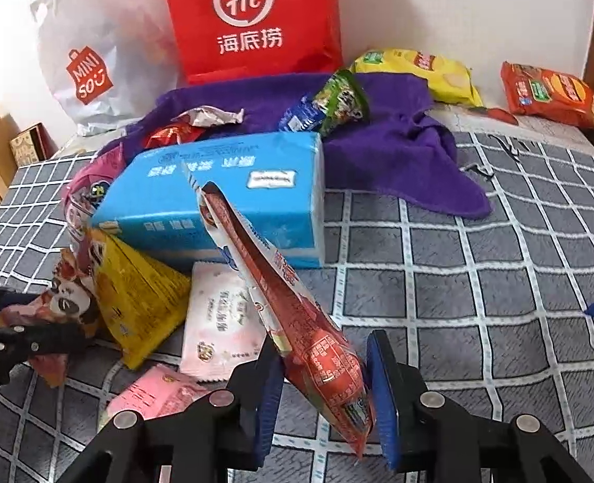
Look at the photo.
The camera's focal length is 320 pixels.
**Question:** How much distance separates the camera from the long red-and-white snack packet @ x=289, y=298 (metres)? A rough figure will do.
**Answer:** 0.10 m

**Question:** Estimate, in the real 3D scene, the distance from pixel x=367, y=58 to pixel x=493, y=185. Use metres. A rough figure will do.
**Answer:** 0.27 m

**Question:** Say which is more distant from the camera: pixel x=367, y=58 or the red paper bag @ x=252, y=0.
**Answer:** pixel x=367, y=58

